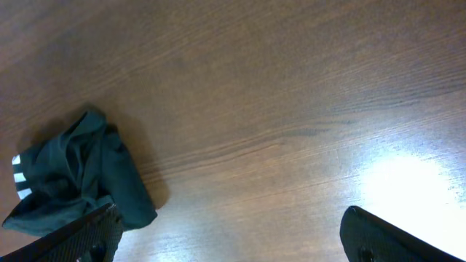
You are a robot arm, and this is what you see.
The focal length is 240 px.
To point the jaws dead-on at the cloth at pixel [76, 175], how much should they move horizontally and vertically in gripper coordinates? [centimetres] The in-plane displacement from the gripper axis to the cloth at pixel [76, 175] amounts to 24.9cm to the left and 15.0cm down.
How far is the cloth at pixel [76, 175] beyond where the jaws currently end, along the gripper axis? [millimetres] Close to 239mm.
